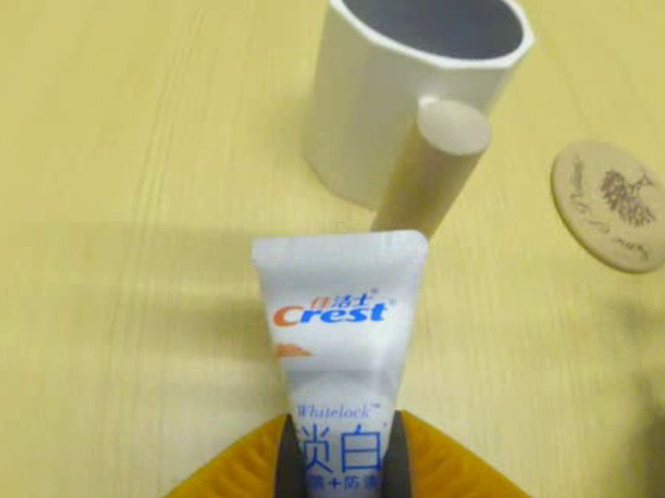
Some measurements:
Find the distance between the white cup at pixel (414, 72) and the camera.
[A] 3.7cm [B] 16.4cm [C] 6.1cm [D] 10.0cm
[B]

Is the desktop at pixel (3, 239) farther from the camera than the toothpaste at pixel (339, 332), or is it the other way around?
[A] the desktop [B] the toothpaste
[A]

Estimate the camera's range to point (243, 174).
[A] 25.2cm [B] 52.5cm [C] 109.5cm
[A]

